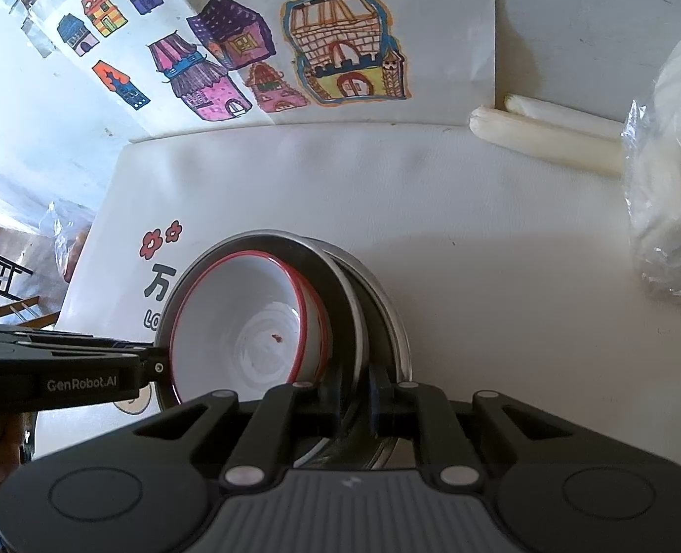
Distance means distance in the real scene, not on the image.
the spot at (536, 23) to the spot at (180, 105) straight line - 31.9 centimeters.
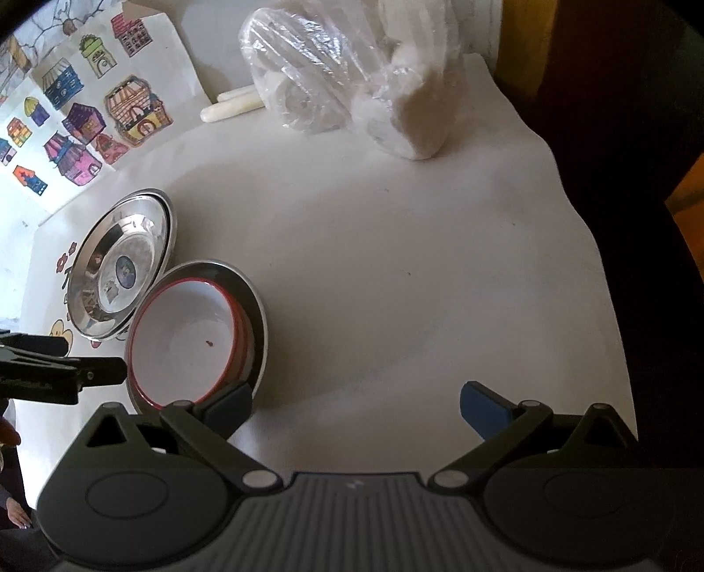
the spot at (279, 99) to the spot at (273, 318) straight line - 20.7 centimeters.
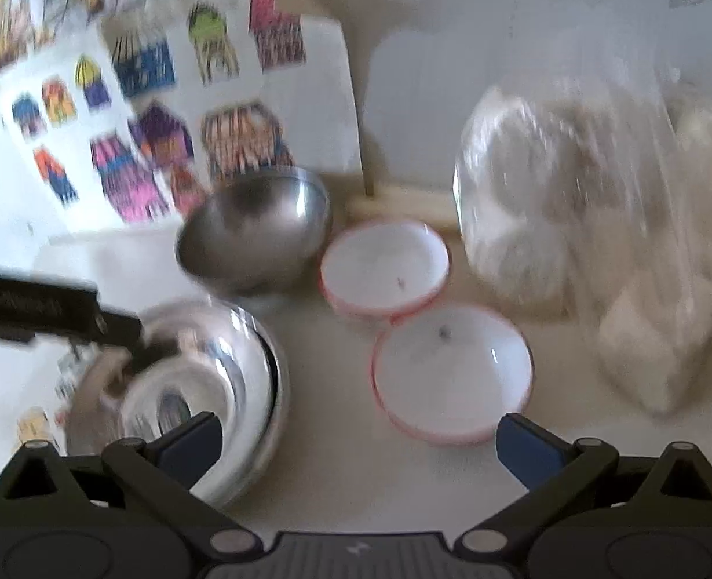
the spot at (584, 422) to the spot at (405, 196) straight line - 22.1 centimeters.
